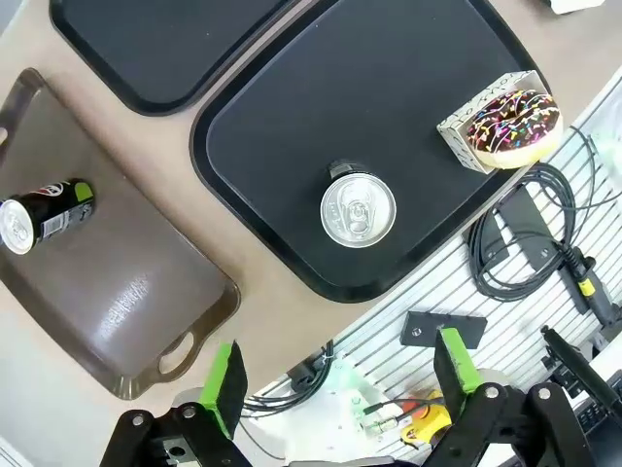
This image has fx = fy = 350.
Q1. What distance is the point at (257, 410) from the camera at in centimetres? Roughly is fine.
A1. 58

Q2. From where the camera stands, is the point at (324, 214) or the point at (595, 71) closer?
A2. point at (324, 214)

Q3. depth of the point at (210, 101)
Answer in centimetres. Roughly is fine.
A3. 31

Q4. Determine whether the point at (588, 100) is located at a distance greater than 60 cm from the camera. Yes or no?
A4. no

Q5. From where the camera sits, does the point at (534, 364) lie nearer than the point at (383, 170)? Yes or no?
A5. no

Q6. Now find how far the point at (534, 364) is from the point at (595, 71). Answer in centimetres. Roughly is fine.
A6. 59

